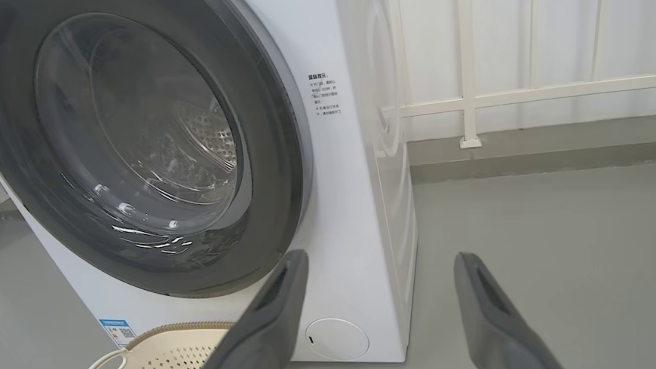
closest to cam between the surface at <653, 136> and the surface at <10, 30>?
The surface at <10, 30>, by the look of it.
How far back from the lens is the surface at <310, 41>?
The surface at <310, 41> sits about 388 millimetres away.
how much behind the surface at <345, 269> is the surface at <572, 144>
Close to 497 millimetres.
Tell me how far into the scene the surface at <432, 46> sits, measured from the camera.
Maybe 1050 millimetres.
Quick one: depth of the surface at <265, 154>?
It's 420 millimetres away.
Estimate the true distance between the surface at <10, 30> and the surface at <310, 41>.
That's roughly 360 millimetres.
